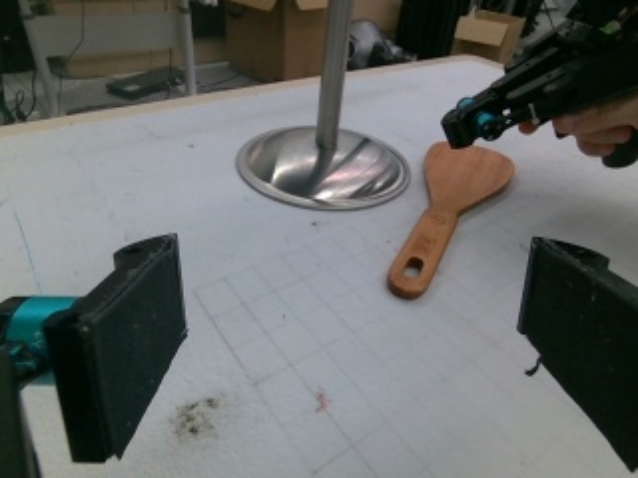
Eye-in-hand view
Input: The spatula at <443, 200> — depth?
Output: approx. 33 cm
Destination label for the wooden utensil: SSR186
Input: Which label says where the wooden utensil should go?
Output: The wooden utensil should go to SSR186.
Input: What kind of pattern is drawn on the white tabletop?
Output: A grid of thin, faint lines is drawn on the white tabletop.
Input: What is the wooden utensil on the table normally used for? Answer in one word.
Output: Cooking
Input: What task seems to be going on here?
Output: Picking up or placing a wooden utensil
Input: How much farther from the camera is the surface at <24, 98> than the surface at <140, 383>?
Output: approx. 181 cm
